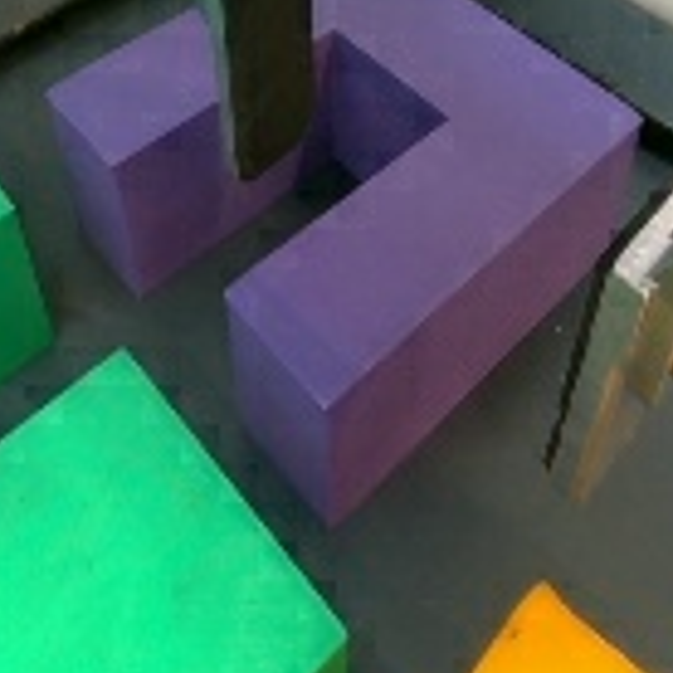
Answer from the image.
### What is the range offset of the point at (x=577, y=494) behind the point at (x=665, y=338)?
About 2.3 cm

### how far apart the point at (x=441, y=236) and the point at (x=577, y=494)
About 4.9 cm

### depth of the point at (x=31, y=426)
About 13.1 cm

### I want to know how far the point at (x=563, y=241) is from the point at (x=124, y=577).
About 11.2 cm

